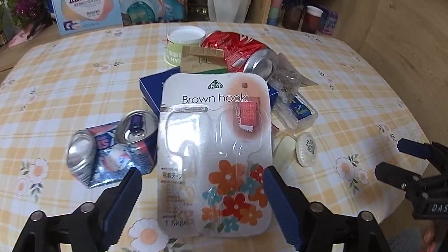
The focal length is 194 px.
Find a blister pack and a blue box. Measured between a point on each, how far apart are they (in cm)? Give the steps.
Blister pack: at (217, 150), depth: about 17.7 cm
Blue box: at (155, 89), depth: about 23.5 cm
Offset in the image plane: about 9.7 cm
Depth offset = 23.5 - 17.7 = 5.8 cm
Straight-line distance = sqrt(offset in the image plane^2 + depth offset^2) = sqrt(9.7^2 + 5.8^2) = 11.3 cm
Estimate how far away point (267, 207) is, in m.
0.163
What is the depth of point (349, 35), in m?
0.588
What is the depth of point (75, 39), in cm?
44.0
